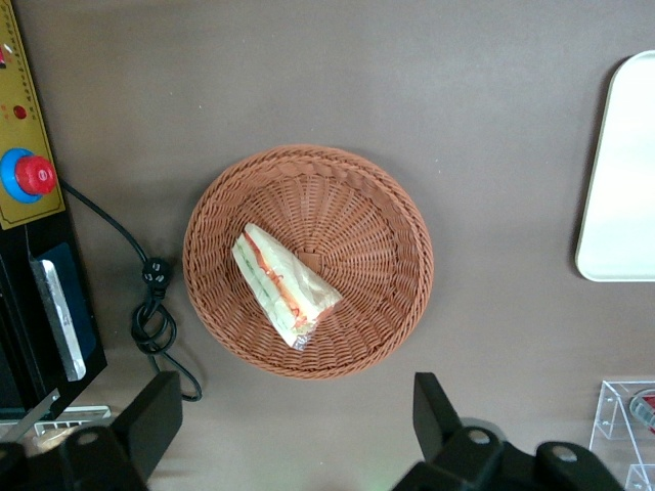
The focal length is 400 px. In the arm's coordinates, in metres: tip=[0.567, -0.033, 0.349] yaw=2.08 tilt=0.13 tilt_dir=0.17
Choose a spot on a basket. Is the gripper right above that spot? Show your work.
Basket: at (379, 225)
Spot straight below the gripper: (330, 214)
Offset right in the image ≈ 0.059 m
Offset up in the image ≈ -0.015 m
Image right, in the arm's axes = (cos(yaw), sin(yaw)) = (cos(2.08), sin(2.08)) = (-0.487, 0.873)
Image up, in the arm's axes = (-sin(yaw), cos(yaw)) = (-0.873, -0.487)
Move = offset right × image right + offset up × image up = 0.059 × (-0.487, 0.873) + (-0.015) × (-0.873, -0.487) = (-0.016, 0.059) m
Target = tip + move = (0.567, -0.033) + (-0.016, 0.059) = (0.551, 0.026) m
Distance to move = √((-0.016)² + 0.059²) = 0.061 m
Lined up (within 0.02 m)? 0.061 ≥ 0.02, so no
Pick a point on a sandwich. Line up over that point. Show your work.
Sandwich: at (281, 284)
Spot straight below the gripper: (330, 214)
Offset right in the image ≈ -0.051 m
Offset up in the image ≈ -0.063 m
Image right, in the arm's axes = (cos(yaw), sin(yaw)) = (cos(2.08), sin(2.08)) = (-0.487, 0.873)
Image up, in the arm's axes = (-sin(yaw), cos(yaw)) = (-0.873, -0.487)
Move = offset right × image right + offset up × image up = -0.051 × (-0.487, 0.873) + (-0.063) × (-0.873, -0.487) = (0.080, -0.014) m
Target = tip + move = (0.567, -0.033) + (0.080, -0.014) = (0.647, -0.047) m
Distance to move = √(0.080² + (-0.014)²) = 0.081 m
Already lined up (within 0.02 m)? 0.081 ≥ 0.02, so no
